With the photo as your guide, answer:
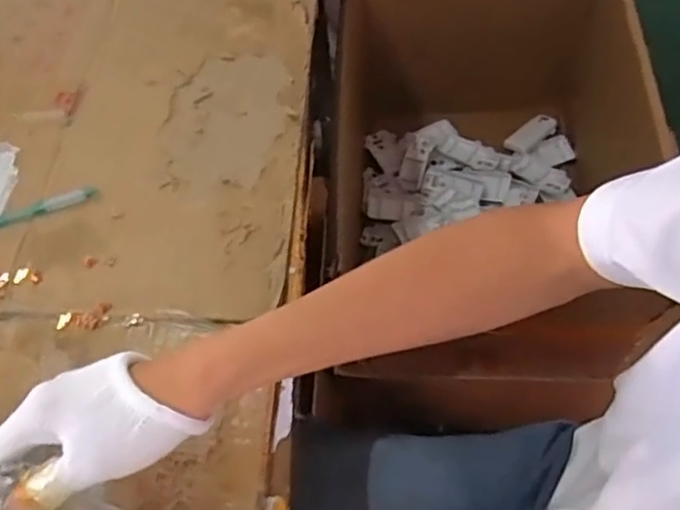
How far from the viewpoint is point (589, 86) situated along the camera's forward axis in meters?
1.014

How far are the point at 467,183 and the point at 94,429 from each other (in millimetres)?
719

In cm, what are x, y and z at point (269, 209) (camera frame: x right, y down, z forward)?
(-6.3, -4.1, 56.5)

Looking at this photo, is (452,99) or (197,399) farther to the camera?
(452,99)

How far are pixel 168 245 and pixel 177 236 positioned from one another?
10mm

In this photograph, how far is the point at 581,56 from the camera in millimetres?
966

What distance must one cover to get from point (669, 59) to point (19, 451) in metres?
1.717

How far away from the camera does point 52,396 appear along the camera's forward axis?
36.2 cm

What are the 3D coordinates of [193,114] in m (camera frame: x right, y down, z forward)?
(-0.143, -0.138, 0.619)

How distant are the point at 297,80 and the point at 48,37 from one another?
0.916 ft

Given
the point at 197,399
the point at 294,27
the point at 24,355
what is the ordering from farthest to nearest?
1. the point at 294,27
2. the point at 24,355
3. the point at 197,399

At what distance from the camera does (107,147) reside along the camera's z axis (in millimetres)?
604

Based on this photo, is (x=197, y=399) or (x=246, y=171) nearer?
(x=197, y=399)

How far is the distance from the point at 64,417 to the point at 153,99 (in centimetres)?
37.1

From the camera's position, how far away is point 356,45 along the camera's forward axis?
938 mm

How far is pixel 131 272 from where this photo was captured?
0.537m

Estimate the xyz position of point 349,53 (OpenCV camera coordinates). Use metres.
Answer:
(0.012, -0.301, 0.949)

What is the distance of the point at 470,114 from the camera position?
1.063 m

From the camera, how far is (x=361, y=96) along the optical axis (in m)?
1.004

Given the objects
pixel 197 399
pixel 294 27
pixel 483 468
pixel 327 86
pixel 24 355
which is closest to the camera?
pixel 197 399

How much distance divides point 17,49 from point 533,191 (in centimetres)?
69.5

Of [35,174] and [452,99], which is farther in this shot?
[452,99]

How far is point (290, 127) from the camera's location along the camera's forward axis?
60.8 cm
